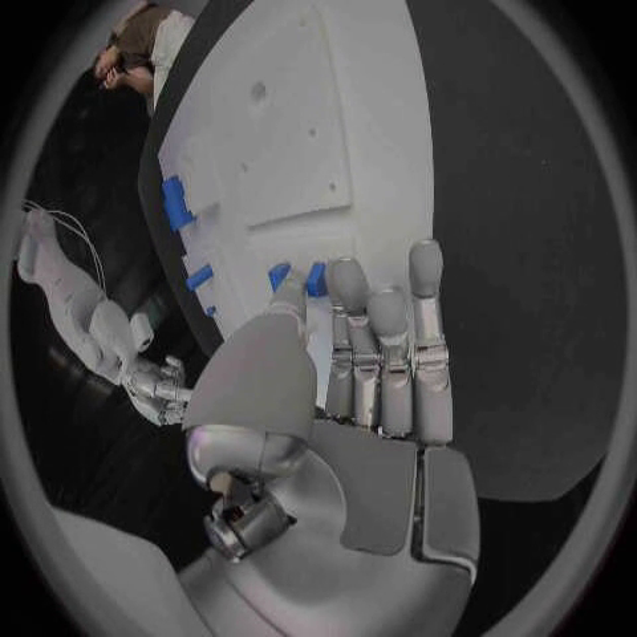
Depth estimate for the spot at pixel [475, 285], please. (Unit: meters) 0.093 meters.
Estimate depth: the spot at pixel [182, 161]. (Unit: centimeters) 15.0 centimeters.
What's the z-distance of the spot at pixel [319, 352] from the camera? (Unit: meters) 0.202 meters.
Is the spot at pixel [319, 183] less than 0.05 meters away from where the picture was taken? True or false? False.
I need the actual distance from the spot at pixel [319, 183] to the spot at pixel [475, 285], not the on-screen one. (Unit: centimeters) 11.7 centimeters.
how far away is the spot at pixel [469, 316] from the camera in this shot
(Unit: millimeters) 105 millimeters.
